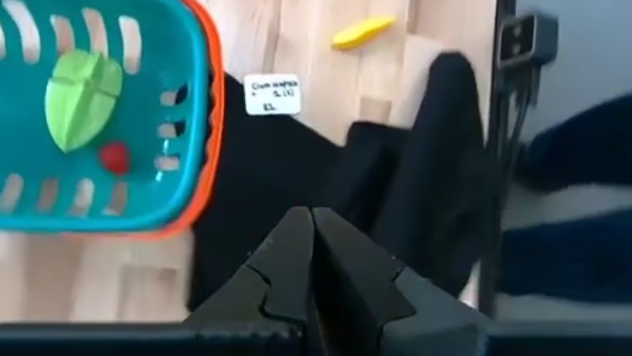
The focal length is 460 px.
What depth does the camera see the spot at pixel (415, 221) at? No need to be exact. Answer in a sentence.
I'd estimate 403mm.

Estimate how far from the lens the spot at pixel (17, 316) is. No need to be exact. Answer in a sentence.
The spot at pixel (17, 316) sits about 336mm away.

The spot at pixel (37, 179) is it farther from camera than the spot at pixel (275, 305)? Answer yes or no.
Yes

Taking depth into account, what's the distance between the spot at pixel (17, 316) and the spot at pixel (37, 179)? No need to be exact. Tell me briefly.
Straight line: 106mm.

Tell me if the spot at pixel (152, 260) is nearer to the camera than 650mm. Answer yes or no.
Yes

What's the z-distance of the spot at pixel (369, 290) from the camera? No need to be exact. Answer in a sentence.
The spot at pixel (369, 290) sits about 70mm away.

